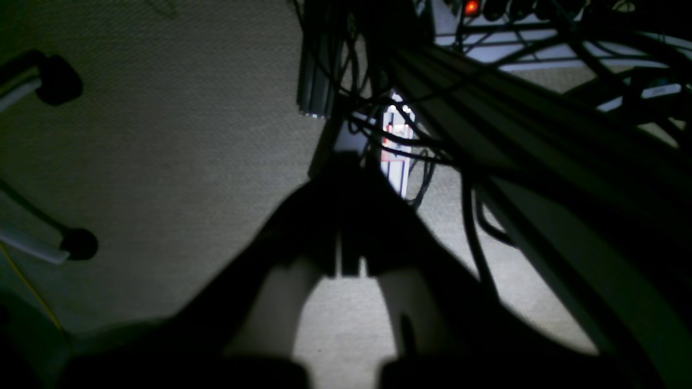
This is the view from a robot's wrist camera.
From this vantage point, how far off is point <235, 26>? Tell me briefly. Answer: Close to 0.549 m.
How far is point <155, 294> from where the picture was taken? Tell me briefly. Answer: About 0.928 m from the camera.
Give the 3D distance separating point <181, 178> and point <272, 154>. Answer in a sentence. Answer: That's roughly 0.237 m.
